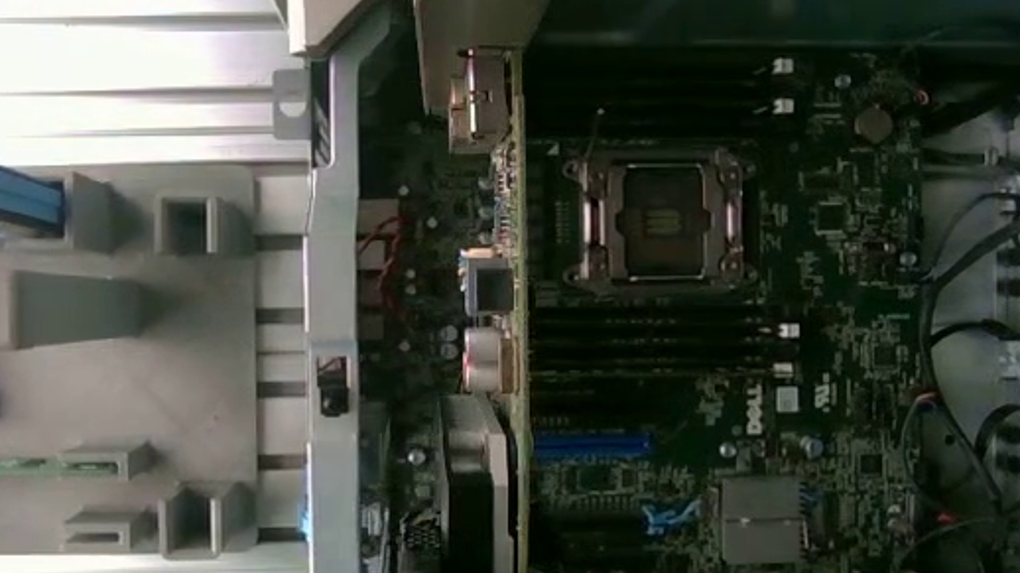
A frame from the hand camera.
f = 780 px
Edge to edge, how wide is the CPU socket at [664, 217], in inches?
3.3 inches
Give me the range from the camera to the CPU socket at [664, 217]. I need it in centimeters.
40.4 centimeters
